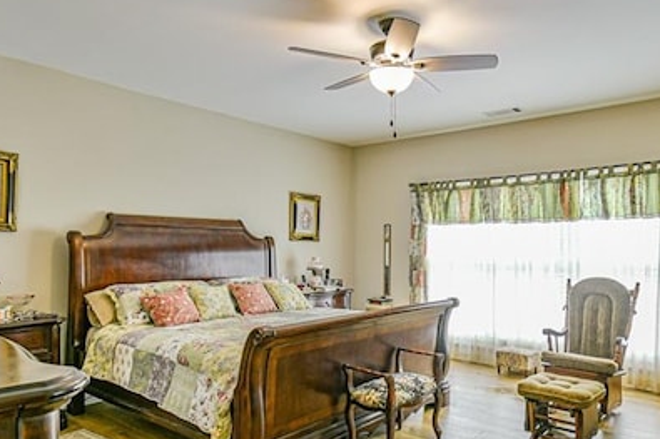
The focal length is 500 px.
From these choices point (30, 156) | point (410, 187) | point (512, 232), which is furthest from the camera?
point (410, 187)

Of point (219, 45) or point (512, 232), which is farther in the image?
point (512, 232)

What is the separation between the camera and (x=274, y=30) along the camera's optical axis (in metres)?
3.48

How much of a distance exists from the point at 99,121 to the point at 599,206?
4769mm

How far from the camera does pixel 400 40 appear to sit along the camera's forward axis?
3104 millimetres

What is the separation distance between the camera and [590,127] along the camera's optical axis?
196 inches

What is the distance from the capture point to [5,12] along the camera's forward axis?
3.42 m

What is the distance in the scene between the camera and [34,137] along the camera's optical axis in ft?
14.3

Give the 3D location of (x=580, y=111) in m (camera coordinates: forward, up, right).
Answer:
(5.03, 1.12, 2.60)

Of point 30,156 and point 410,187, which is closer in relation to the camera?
point 30,156

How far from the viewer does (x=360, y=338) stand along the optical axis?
3.42 metres

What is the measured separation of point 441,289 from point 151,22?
4.25 metres

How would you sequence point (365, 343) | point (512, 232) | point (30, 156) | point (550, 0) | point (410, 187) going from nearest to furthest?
point (550, 0) < point (365, 343) < point (30, 156) < point (512, 232) < point (410, 187)

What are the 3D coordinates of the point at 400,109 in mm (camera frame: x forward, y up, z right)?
(5284, 1142, 753)

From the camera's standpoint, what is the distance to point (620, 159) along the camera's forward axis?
4.75 metres

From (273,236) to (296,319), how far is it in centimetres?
187

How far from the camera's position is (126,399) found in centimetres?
378

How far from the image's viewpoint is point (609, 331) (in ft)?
13.0

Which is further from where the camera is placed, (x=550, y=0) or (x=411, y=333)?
(x=411, y=333)

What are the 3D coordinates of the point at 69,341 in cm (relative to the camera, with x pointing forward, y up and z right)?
(442, -104, -217)

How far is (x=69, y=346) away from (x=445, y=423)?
3.21 meters

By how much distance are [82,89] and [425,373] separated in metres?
3.79

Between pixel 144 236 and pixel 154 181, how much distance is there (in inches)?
22.5
